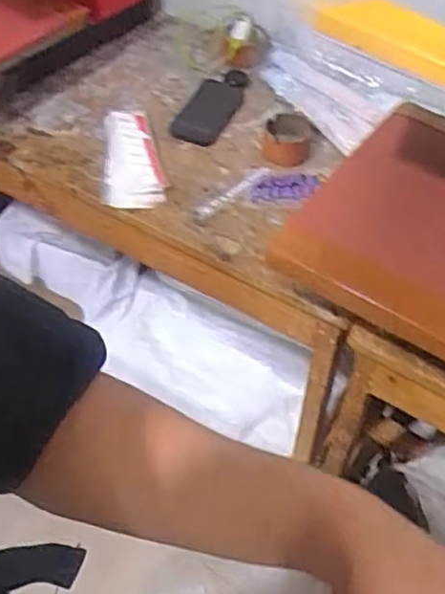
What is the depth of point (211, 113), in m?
1.17
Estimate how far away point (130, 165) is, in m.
1.04
